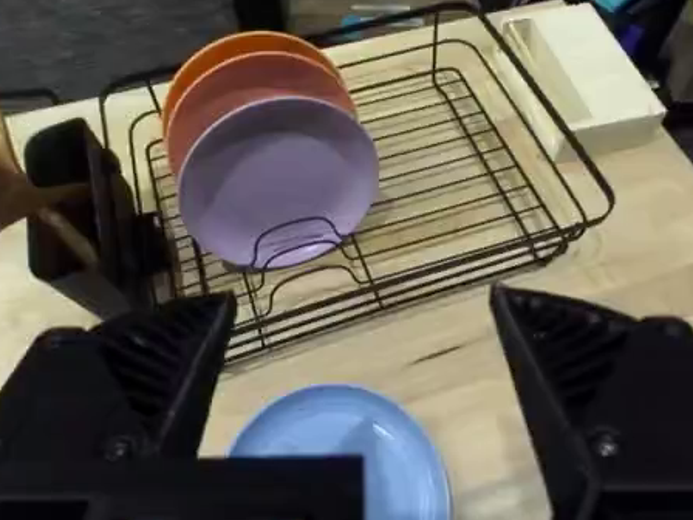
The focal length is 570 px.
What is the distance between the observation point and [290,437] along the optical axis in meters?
0.469

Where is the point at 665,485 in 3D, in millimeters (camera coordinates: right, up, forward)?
(59, -41, 104)

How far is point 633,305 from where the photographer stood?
52.8cm

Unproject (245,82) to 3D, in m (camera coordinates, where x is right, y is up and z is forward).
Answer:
(-0.086, 0.150, 0.477)

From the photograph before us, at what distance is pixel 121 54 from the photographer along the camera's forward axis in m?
2.020

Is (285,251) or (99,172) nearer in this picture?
(99,172)

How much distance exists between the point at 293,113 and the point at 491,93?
1.001ft

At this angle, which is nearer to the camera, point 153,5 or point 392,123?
point 392,123

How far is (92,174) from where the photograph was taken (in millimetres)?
450

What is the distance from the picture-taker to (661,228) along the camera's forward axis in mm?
569

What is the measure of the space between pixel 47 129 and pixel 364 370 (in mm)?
342

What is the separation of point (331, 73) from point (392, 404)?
0.286 meters

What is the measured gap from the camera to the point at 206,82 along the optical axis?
45.9 centimetres

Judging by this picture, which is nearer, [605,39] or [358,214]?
[358,214]

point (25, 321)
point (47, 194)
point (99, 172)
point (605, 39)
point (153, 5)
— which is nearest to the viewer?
point (47, 194)

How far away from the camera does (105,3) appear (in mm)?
2157

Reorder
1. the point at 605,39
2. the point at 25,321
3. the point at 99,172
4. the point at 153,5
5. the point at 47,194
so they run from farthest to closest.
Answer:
the point at 153,5, the point at 605,39, the point at 25,321, the point at 99,172, the point at 47,194

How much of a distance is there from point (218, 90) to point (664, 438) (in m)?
0.435

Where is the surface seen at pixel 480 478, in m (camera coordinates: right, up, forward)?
(0.107, -0.175, 0.454)

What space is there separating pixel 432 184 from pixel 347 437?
27.4 cm

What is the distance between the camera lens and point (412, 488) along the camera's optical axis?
0.448 m

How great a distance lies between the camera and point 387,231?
22.41 inches

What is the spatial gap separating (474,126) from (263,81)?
0.263 meters
